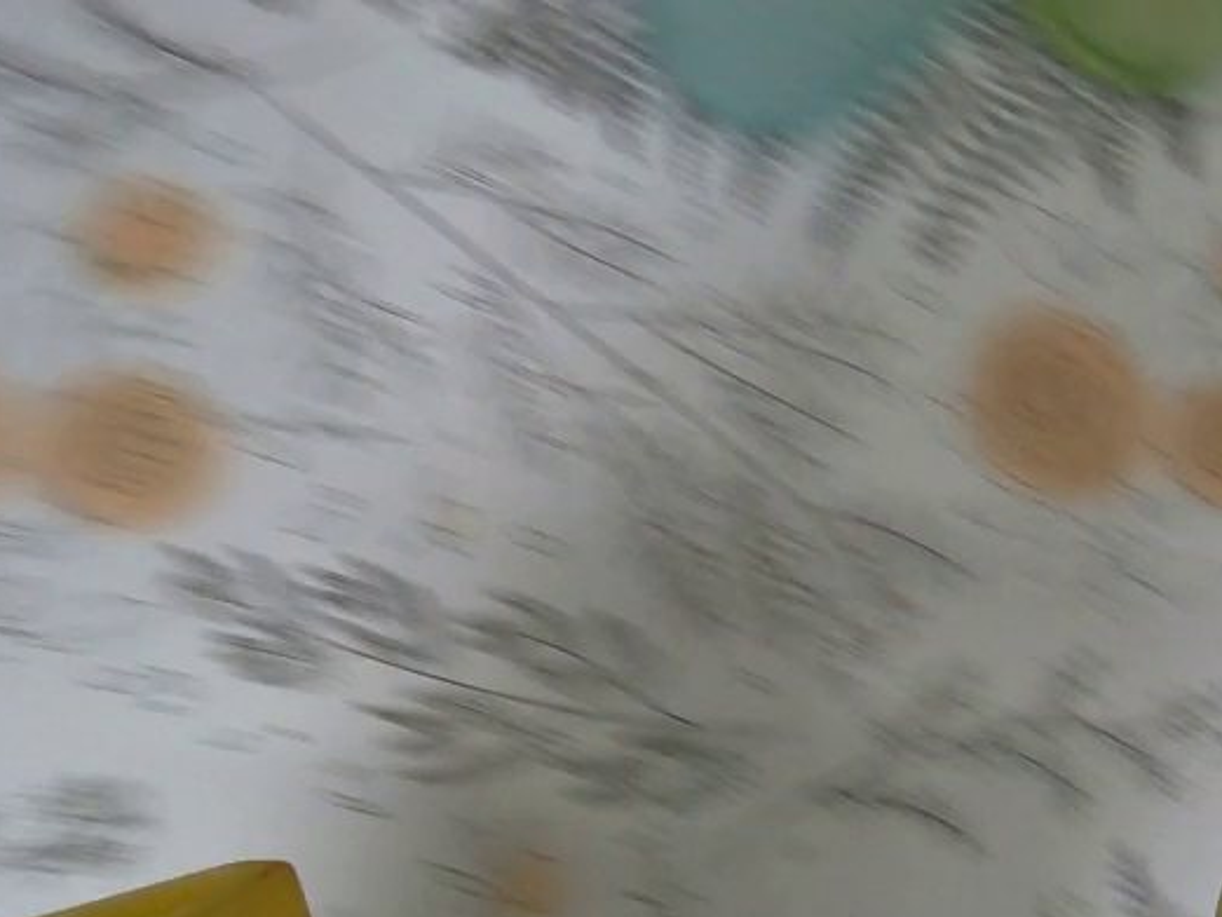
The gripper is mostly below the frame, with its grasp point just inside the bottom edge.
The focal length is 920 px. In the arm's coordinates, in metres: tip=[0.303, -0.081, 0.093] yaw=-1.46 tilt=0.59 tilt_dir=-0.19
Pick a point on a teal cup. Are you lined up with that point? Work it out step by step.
Teal cup: pixel (784, 45)
Where the gripper would land: (679, 792)
Gap right in the picture ≈ 0.013 m
Gap up in the picture ≈ 0.123 m
Picture right, in the arm's axes = (cos(yaw), sin(yaw)) = (cos(-1.46), sin(-1.46)) = (0.111, -0.994)
Picture up, in the arm's axes = (-sin(yaw), cos(yaw)) = (0.994, 0.111)
Move = gap right × picture right + gap up × picture up = 0.013 × (0.111, -0.994) + 0.123 × (0.994, 0.111) = (0.124, 0.001) m
Goal = tip + move = (0.303, -0.081) + (0.124, 0.001) = (0.427, -0.080) m
Length of the move = √(0.124² + 0.001²) = 0.124 m
Lined up (within 0.02 m)? 0.124 ≥ 0.02, so no
